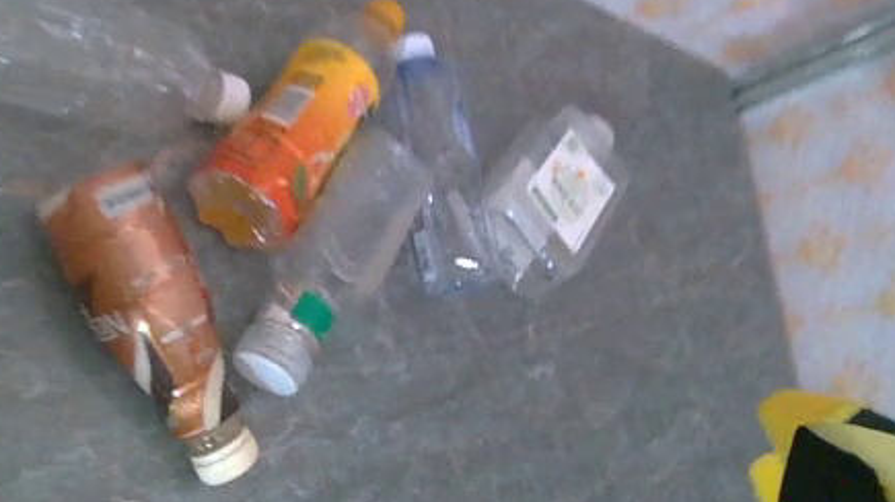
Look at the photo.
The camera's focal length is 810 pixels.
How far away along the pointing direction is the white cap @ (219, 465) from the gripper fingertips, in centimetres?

22.2 cm.

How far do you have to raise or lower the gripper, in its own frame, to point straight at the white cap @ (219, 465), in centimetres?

Move the gripper 23.2 cm down.

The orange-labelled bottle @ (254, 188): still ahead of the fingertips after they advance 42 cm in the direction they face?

Nope.

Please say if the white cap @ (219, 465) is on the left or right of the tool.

Left!

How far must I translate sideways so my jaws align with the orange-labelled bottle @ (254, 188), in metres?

From here, 0.067 m left.

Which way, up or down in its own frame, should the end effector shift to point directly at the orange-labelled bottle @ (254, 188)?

Move the gripper down.

